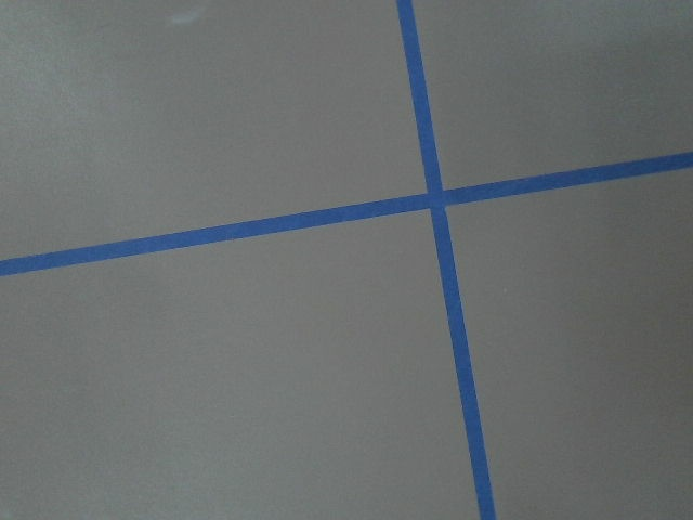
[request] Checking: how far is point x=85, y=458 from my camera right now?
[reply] Depth: 33.0cm.
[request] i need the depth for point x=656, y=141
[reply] 32.4cm.
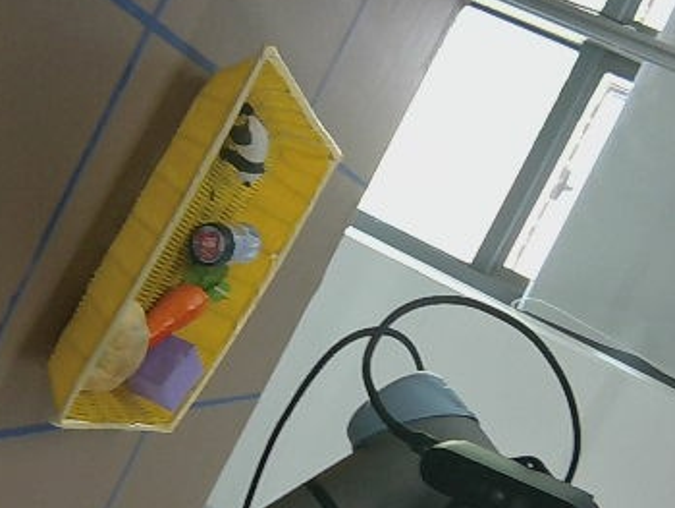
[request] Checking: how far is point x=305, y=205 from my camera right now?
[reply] Depth: 108.1cm.
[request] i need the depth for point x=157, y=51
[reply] 78.2cm.
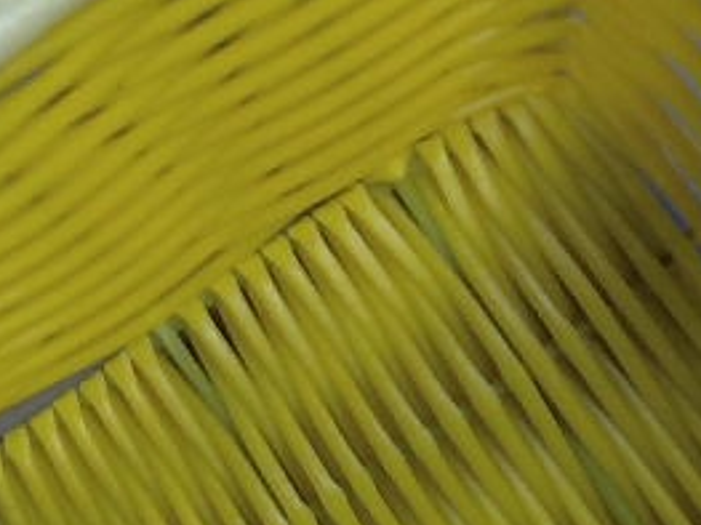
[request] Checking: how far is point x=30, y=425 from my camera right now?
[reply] Depth: 19.1cm.
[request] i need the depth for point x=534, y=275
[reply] 19.5cm.
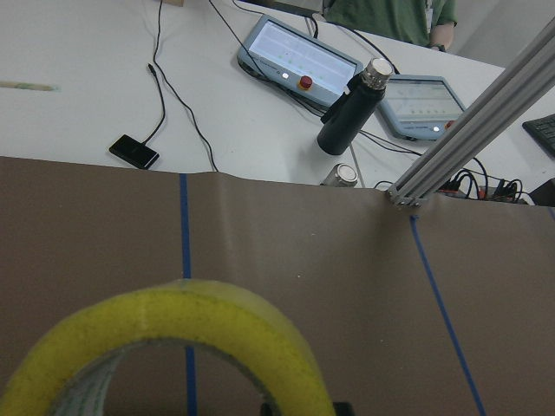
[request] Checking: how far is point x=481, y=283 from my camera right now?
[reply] Depth: 68.9cm.
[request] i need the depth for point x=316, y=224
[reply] 63.5cm.
